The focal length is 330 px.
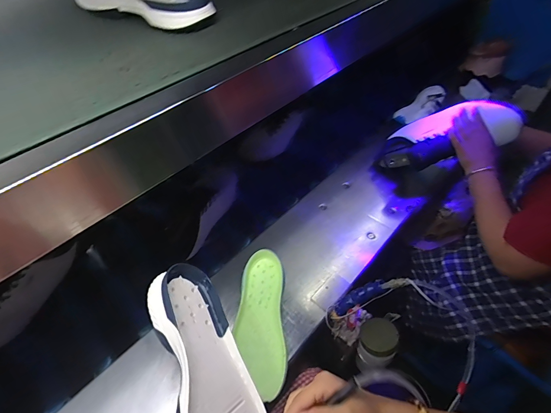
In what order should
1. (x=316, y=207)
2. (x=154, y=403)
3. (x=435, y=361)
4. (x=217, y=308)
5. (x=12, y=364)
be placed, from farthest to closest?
(x=435, y=361) → (x=316, y=207) → (x=12, y=364) → (x=154, y=403) → (x=217, y=308)

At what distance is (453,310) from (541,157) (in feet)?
1.384

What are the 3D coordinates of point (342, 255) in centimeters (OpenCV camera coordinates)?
(15.6, 11.5, 77.1)

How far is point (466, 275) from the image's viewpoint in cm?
82.9

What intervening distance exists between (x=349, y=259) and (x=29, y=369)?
2.261 ft

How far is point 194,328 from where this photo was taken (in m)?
0.460

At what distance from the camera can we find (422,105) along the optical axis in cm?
112.0

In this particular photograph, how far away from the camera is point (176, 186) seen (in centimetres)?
97.8

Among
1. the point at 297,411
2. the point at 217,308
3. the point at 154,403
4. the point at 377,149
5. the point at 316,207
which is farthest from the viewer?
the point at 377,149

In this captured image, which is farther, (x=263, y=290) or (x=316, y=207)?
(x=316, y=207)

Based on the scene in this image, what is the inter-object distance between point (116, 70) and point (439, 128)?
717 mm

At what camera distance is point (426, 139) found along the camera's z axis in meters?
0.834

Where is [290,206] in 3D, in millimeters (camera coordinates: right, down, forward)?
(42, -1, 924)

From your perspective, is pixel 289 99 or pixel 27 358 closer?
pixel 27 358

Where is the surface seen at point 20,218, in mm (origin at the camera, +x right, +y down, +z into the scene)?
(-420, 20, 545)

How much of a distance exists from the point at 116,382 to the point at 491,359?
88.8 centimetres

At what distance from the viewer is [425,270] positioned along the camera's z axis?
3.150ft

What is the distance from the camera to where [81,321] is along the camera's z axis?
0.697m

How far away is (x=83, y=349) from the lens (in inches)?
26.22

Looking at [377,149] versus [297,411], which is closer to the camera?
[297,411]

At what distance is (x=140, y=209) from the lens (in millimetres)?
922

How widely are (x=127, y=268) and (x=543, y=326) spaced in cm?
94.5

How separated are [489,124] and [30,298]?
105.4 centimetres
